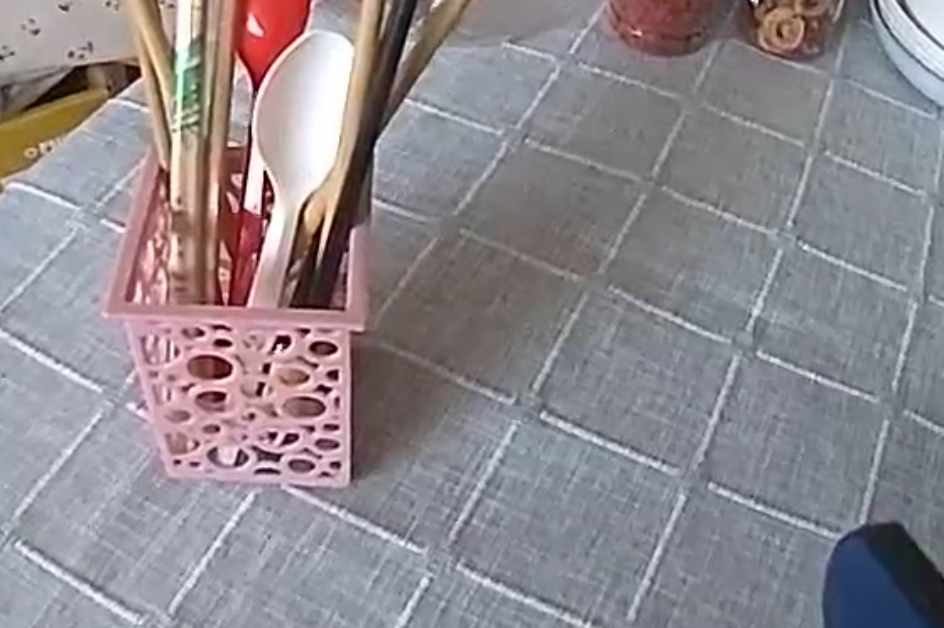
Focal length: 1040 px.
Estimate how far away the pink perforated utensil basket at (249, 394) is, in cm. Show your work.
True size ≈ 7.4 cm
Opposite edges: (107, 315), (357, 337)
Apparent size = sqrt((357 - 107)^2 + (337 - 315)^2) = 251 px
Depth = focal length * true size / apparent size = 1040 * 7.4 / 251 = 30.7 cm
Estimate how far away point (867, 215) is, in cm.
47.7
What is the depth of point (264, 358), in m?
0.316
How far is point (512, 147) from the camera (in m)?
0.500
